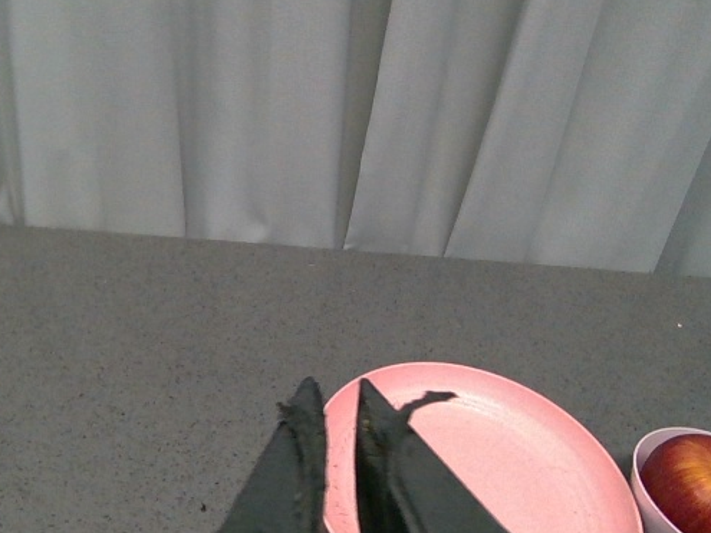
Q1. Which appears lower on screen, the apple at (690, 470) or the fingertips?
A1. the apple at (690, 470)

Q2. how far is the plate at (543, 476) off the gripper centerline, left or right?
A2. right: 7.5in

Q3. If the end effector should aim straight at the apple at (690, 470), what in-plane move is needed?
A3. right: 10.3in; down: 8.7in

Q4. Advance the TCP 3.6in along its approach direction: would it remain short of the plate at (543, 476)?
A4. yes

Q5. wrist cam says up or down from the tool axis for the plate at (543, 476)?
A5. down

